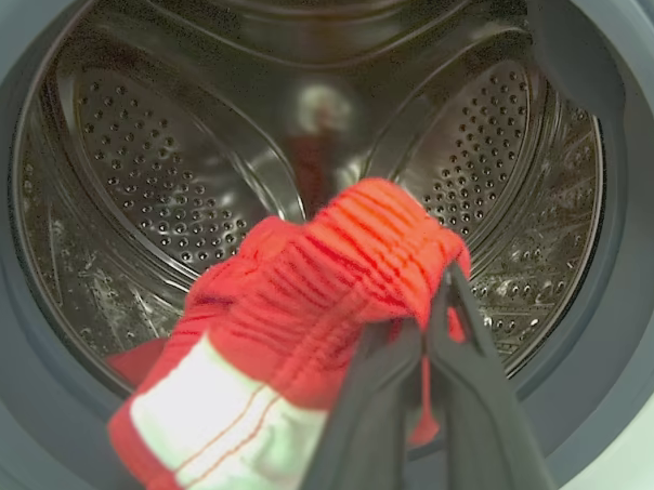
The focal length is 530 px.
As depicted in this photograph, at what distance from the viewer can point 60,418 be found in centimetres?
25.6

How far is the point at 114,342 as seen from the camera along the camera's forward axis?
33.7cm

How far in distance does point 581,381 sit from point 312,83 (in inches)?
12.85

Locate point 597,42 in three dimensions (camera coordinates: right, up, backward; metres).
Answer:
(0.106, 0.080, -0.189)

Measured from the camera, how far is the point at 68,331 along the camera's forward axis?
0.286 meters

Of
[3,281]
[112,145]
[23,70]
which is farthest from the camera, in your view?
[112,145]

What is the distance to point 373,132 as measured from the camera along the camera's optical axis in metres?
0.494

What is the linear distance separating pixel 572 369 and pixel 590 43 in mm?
170

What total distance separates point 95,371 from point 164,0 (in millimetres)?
274

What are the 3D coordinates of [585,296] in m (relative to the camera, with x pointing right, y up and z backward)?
(0.138, -0.030, -0.275)

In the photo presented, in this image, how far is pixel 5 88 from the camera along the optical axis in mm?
166

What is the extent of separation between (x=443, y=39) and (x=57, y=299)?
0.336m

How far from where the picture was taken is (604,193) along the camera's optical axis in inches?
9.91

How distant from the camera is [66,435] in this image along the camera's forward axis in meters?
0.256

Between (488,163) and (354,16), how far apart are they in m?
0.204

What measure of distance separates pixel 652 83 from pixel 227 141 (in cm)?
39.0

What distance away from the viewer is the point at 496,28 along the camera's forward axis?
0.429 metres

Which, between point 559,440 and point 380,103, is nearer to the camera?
point 559,440

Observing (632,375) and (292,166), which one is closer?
(632,375)

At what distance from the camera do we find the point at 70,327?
0.953ft

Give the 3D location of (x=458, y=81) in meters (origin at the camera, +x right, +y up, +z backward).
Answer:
(0.117, 0.150, -0.466)

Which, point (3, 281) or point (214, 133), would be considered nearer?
point (3, 281)

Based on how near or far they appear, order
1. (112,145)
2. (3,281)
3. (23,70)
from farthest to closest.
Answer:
(112,145) > (3,281) > (23,70)
